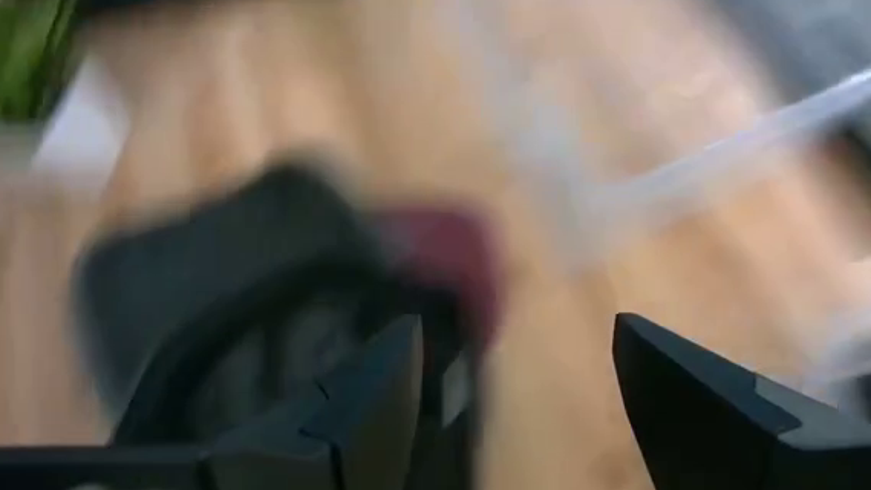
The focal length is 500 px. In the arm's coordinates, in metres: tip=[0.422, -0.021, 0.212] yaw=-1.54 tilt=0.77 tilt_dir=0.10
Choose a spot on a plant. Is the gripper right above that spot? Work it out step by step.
Plant: at (32, 11)
Going straight down, the gripper lands at: (521, 431)
Gap right in the picture ≈ -0.300 m
Gap up in the picture ≈ 0.238 m
Picture right, in the arm's axes = (cos(yaw), sin(yaw)) = (cos(-1.54), sin(-1.54)) = (0.031, -1.000)
Picture up, in the arm's axes = (-sin(yaw), cos(yaw)) = (1.000, 0.031)
Move = gap right × picture right + gap up × picture up = -0.300 × (0.031, -1.000) + 0.238 × (1.000, 0.031) = (0.229, 0.307) m
New position = tip + move = (0.422, -0.021) + (0.229, 0.307) = (0.651, 0.286) m
Distance to move = √(0.229² + 0.307²) = 0.383 m
Lined up (within 0.02 m)? 0.383 ≥ 0.02, so no
